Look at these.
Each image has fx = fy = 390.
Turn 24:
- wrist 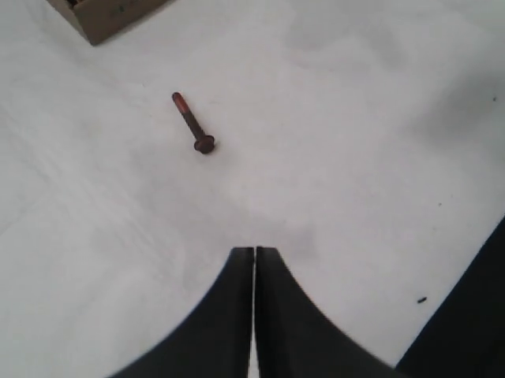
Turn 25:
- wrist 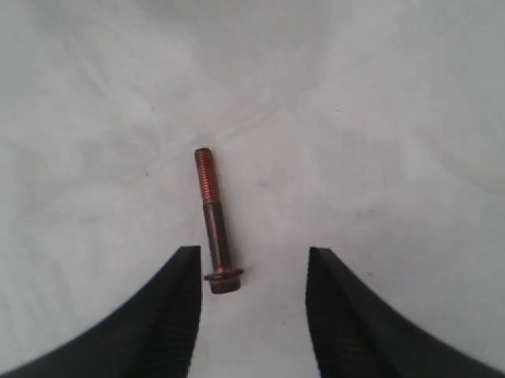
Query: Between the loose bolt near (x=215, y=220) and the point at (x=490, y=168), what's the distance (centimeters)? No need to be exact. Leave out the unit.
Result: 14
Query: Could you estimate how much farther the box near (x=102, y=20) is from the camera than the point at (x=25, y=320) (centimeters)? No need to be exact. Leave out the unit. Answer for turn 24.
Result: 8
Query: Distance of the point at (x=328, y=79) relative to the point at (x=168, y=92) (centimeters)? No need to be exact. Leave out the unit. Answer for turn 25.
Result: 8
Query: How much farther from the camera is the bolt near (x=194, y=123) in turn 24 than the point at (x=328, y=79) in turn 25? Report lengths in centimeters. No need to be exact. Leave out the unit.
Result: 16
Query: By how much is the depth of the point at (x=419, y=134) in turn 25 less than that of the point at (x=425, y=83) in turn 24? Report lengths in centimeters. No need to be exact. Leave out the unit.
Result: 19
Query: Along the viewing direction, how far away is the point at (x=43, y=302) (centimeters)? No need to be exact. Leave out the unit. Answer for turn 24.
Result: 31
